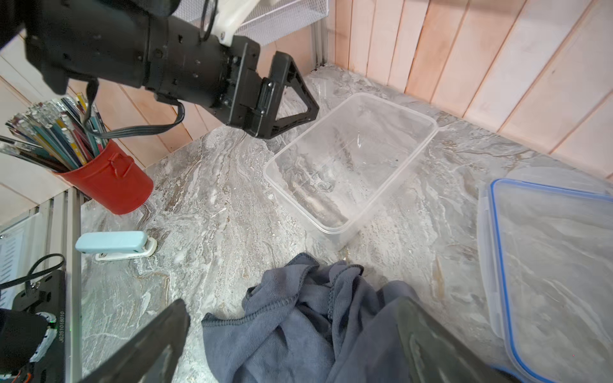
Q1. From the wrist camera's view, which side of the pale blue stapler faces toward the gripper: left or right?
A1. Right.

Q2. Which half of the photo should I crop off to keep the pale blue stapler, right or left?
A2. Right.

